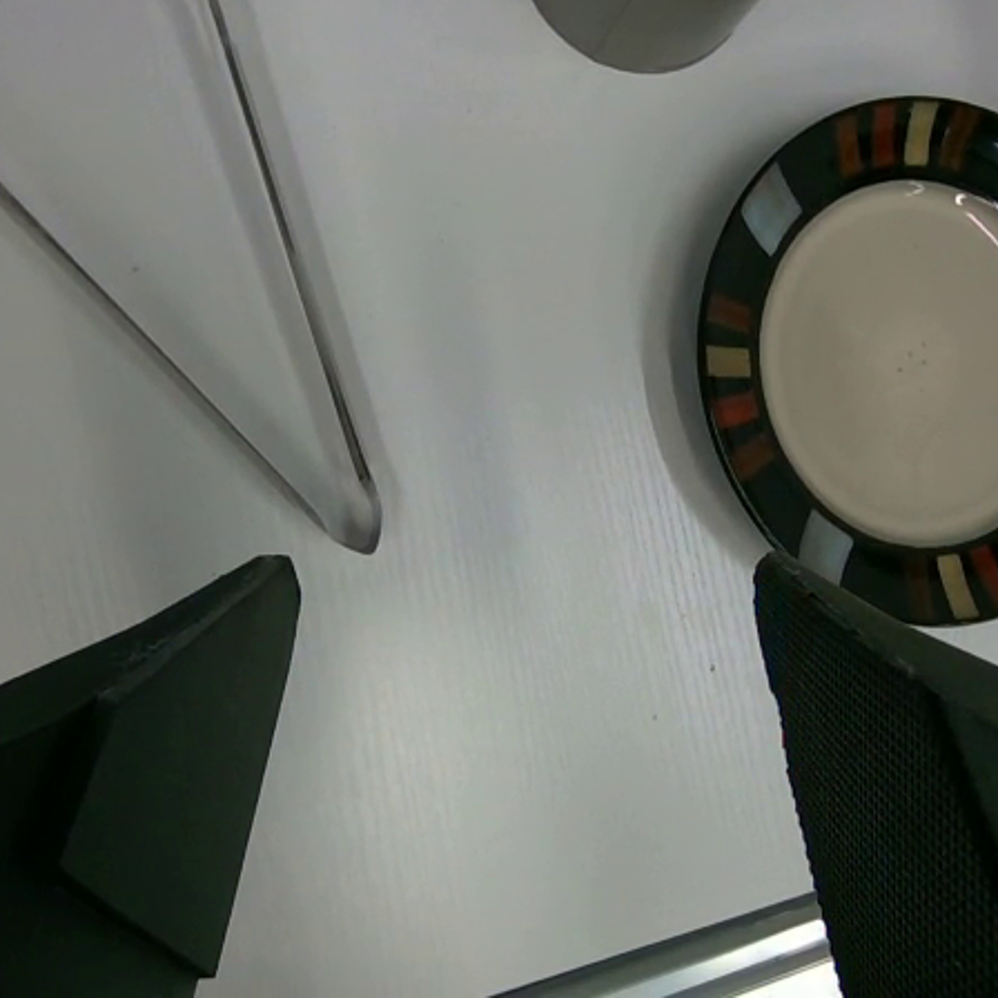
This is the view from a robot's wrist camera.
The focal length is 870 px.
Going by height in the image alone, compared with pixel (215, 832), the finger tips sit higher.
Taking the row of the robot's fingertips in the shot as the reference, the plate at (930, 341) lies above it.
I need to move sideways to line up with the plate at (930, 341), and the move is 180 mm right.
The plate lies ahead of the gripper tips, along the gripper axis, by 206 mm.
